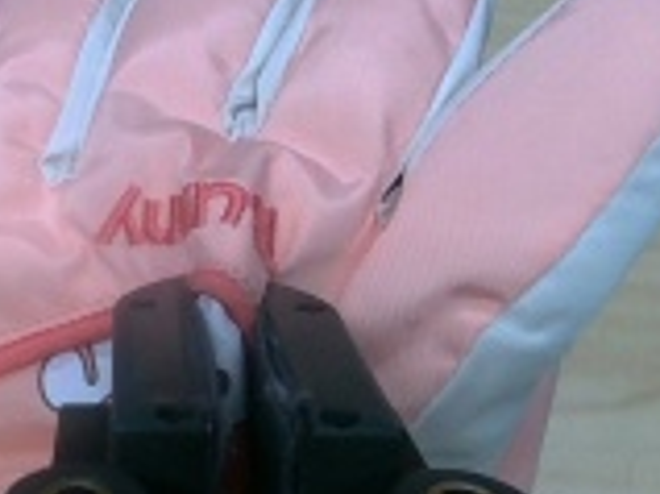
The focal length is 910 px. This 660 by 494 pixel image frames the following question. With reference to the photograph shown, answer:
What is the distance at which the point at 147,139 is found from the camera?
0.422 feet

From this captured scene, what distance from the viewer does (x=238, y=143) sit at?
0.129 m

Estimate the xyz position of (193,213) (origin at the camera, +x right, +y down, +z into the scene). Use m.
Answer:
(-0.018, -0.004, 0.117)

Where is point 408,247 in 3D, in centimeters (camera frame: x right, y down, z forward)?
(0.9, 0.0, 11.6)

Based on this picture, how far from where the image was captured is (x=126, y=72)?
14.4 cm

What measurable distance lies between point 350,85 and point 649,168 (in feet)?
0.134

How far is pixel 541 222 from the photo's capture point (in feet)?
0.364

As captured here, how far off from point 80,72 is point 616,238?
3.32 inches

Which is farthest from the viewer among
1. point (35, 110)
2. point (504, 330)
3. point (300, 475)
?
point (35, 110)

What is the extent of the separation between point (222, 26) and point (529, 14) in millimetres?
270

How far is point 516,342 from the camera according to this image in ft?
0.361

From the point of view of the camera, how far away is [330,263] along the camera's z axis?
120 millimetres

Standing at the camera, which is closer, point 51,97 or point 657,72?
point 657,72

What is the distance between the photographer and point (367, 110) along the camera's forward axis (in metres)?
0.130

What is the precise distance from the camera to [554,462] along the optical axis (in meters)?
0.260

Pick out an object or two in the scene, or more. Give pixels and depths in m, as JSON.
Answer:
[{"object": "pink glove", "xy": [246, 176], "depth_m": 0.121}]
